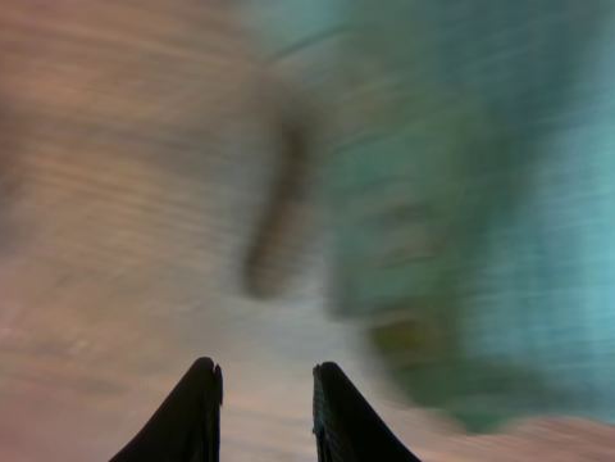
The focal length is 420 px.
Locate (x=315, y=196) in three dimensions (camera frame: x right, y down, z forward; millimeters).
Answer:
(2, -7, 84)

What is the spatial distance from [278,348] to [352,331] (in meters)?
0.02

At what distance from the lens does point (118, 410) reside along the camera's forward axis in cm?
15.5

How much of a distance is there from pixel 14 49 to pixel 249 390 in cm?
10.8

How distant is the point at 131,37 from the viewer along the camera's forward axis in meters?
0.07

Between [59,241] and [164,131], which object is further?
[59,241]

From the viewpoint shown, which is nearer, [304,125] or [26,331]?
[304,125]

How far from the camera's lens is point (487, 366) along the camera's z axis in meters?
0.10

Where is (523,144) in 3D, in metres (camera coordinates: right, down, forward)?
(0.036, -0.014, 0.072)

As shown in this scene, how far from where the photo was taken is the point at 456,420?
0.12 m

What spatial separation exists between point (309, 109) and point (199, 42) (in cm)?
2.2

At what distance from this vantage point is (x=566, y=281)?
0.284 ft

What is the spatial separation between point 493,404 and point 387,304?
0.146 feet

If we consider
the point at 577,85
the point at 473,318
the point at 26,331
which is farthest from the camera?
the point at 26,331

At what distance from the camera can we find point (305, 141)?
0.255 feet

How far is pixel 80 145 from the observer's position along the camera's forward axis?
0.09 m

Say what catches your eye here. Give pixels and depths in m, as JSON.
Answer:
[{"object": "green packet", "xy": [513, 193], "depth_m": 0.077}]

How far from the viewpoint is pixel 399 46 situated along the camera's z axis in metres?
0.07
